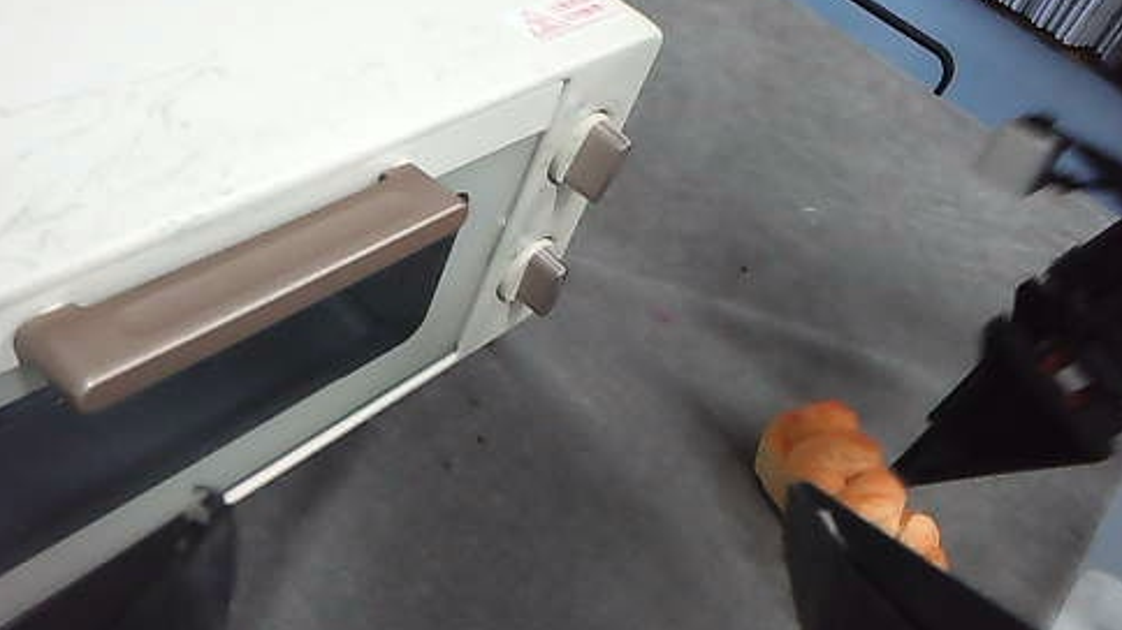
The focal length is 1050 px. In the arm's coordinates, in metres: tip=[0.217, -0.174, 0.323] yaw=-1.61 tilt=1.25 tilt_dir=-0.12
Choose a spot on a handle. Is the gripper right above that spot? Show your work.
Handle: at (244, 288)
Spot straight below the gripper: below the picture
Gap right in the picture ≈ -0.053 m
Gap up in the picture ≈ 0.141 m
Picture right, in the arm's axes = (cos(yaw), sin(yaw)) = (cos(-1.61), sin(-1.61)) = (-0.039, -0.999)
Picture up, in the arm's axes = (-sin(yaw), cos(yaw)) = (0.999, -0.039)
Move = gap right · picture right + gap up · picture up = -0.053 · (-0.039, -0.999) + 0.141 · (0.999, -0.039) = (0.143, 0.047) m
Goal = tip + move = (0.217, -0.174) + (0.143, 0.047) = (0.360, -0.127) m
Distance to move = √(0.143² + 0.047²) = 0.151 m
Lined up (within 0.02 m)? 0.151 ≥ 0.02, so no
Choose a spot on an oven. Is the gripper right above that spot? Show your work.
Oven: at (105, 128)
Spot straight below the gripper: below the picture
Gap right in the picture ≈ -0.100 m
Gap up in the picture ≈ 0.178 m
Picture right, in the arm's axes = (cos(yaw), sin(yaw)) = (cos(-1.61), sin(-1.61)) = (-0.039, -0.999)
Picture up, in the arm's axes = (-sin(yaw), cos(yaw)) = (0.999, -0.039)
Move = gap right · picture right + gap up · picture up = -0.100 · (-0.039, -0.999) + 0.178 · (0.999, -0.039) = (0.182, 0.093) m
Goal = tip + move = (0.217, -0.174) + (0.182, 0.093) = (0.399, -0.081) m
Distance to move = √(0.182² + 0.093²) = 0.204 m
Lined up (within 0.02 m)? 0.204 ≥ 0.02, so no
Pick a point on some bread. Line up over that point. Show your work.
Bread: at (844, 471)
Spot straight below the gripper: below the picture
Gap right in the picture ≈ 0.217 m
Gap up in the picture ≈ 0.250 m
Picture right, in the arm's axes = (cos(yaw), sin(yaw)) = (cos(-1.61), sin(-1.61)) = (-0.039, -0.999)
Picture up, in the arm's axes = (-sin(yaw), cos(yaw)) = (0.999, -0.039)
Move = gap right · picture right + gap up · picture up = 0.217 · (-0.039, -0.999) + 0.250 · (0.999, -0.039) = (0.241, -0.227) m
Goal = tip + move = (0.217, -0.174) + (0.241, -0.227) = (0.458, -0.401) m
Distance to move = √(0.241² + (-0.227)²) = 0.331 m
Lined up already (within 0.02 m)? 0.331 ≥ 0.02, so no
